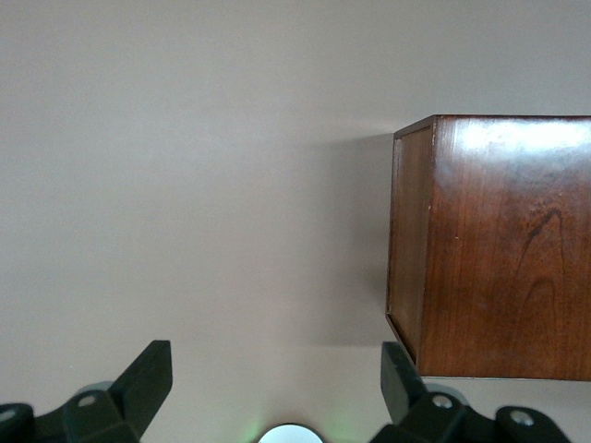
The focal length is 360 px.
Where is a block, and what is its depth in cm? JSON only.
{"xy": [489, 260], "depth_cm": 45.2}
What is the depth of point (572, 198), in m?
0.439
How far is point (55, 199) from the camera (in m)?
0.674
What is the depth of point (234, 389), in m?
0.719
